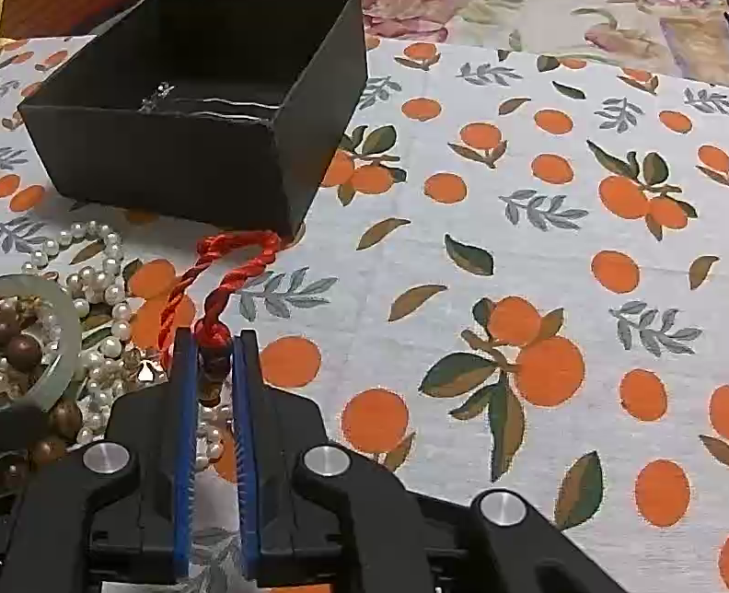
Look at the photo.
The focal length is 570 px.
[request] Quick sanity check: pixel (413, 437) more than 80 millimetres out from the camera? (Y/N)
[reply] Y
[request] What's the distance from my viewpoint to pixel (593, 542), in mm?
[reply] ~147 millimetres
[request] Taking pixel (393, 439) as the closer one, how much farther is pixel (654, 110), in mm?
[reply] ~102 millimetres
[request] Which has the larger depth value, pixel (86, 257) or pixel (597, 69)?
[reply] pixel (597, 69)
